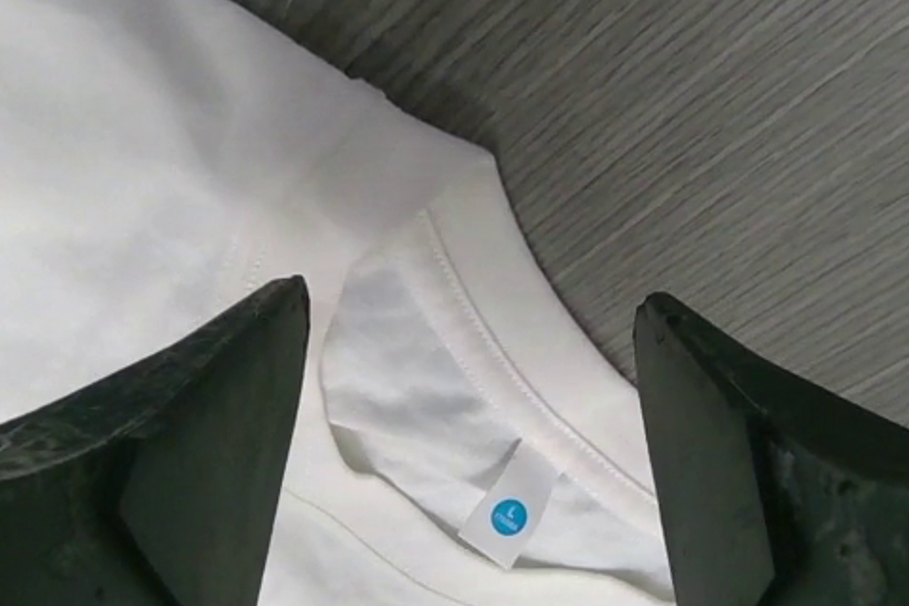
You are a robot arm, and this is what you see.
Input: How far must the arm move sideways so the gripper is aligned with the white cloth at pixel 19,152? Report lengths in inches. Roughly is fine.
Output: left: 4 inches
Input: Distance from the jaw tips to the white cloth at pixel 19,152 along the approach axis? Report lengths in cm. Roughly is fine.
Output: 4 centimeters
